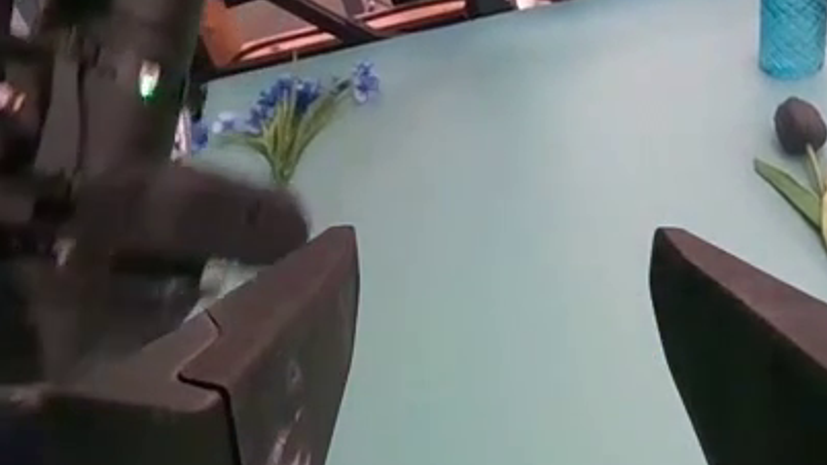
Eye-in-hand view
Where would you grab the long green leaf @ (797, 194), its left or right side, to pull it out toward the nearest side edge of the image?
right
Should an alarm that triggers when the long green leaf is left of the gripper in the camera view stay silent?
yes
